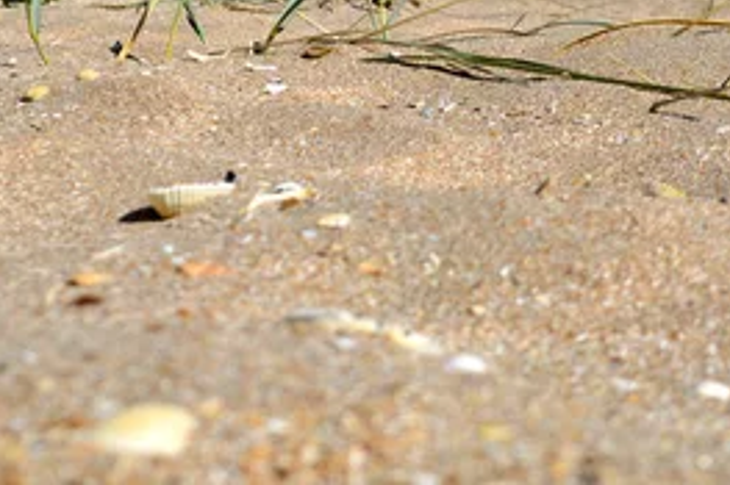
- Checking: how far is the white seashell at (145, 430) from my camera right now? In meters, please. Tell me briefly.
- In camera coordinates, the white seashell at (145, 430) has a depth of 0.568 meters.
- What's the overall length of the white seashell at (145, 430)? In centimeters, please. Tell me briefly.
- Judging from the image, the white seashell at (145, 430) is about 2.8 centimeters long.
